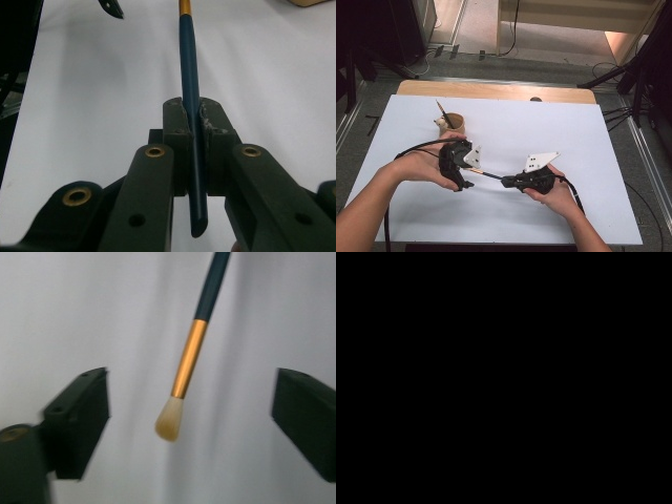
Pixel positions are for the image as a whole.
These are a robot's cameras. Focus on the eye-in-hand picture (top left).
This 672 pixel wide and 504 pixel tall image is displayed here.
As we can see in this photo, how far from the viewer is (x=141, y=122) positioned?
0.602 ft

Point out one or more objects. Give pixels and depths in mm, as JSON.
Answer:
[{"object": "brush", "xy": [189, 79], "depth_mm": 110}]

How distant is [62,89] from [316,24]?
0.829 ft

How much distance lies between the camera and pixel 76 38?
285 millimetres

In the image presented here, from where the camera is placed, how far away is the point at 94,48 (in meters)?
0.26

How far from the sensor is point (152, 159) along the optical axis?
72 millimetres

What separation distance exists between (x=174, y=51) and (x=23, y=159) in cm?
16.4

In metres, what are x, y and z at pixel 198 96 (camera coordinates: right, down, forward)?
(0.014, -0.014, 0.107)

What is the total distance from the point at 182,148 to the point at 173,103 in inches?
1.23

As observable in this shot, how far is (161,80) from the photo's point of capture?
0.21 metres

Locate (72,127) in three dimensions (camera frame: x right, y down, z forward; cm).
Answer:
(-8.0, 0.1, 19.6)

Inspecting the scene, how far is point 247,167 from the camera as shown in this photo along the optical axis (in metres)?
0.07

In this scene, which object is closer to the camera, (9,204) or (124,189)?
(124,189)

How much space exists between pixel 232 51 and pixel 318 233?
0.629 feet

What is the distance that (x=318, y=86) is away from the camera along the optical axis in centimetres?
16.7

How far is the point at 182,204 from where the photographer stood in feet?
0.45

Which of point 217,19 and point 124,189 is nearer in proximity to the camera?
point 124,189

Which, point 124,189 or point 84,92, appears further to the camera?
point 84,92
